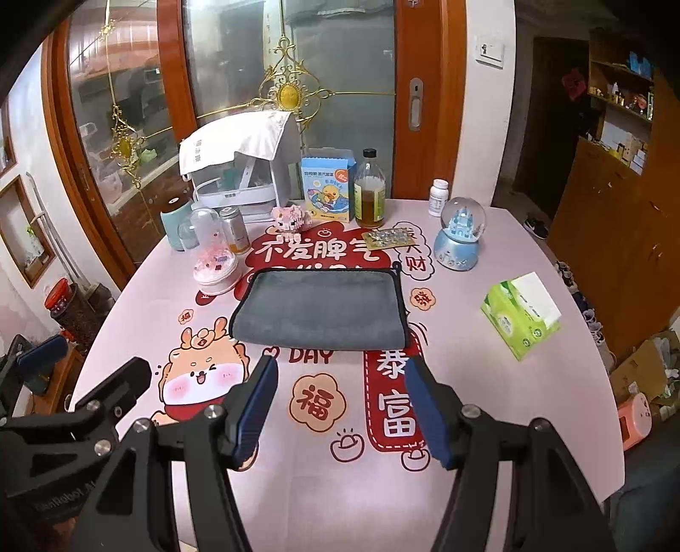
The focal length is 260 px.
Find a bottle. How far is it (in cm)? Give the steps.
Pixel: (369, 183)
Edge pixels: (353, 187), (385, 189)
Size in the image = sqrt((385 - 353)**2 + (189 - 187)**2) = 32 px
Actual size ~ 7.3 cm
Distance = focal length * actual size / size in the image = 260 * 7.3 / 32 = 59.3 cm
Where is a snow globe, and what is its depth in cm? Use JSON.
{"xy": [463, 219], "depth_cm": 46.7}
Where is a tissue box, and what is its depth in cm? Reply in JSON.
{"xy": [520, 307], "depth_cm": 36.3}
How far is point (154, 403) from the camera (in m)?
0.33
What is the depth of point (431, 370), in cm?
37.5
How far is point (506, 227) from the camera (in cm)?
65.7
